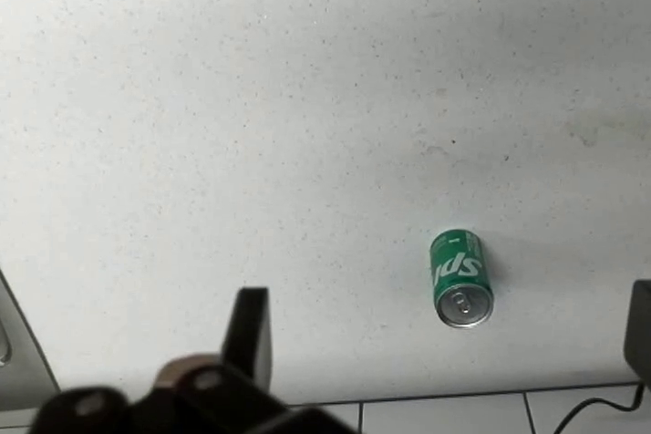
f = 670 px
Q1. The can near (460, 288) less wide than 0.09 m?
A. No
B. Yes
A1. B

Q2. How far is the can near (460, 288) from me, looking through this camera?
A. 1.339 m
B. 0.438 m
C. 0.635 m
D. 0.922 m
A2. C

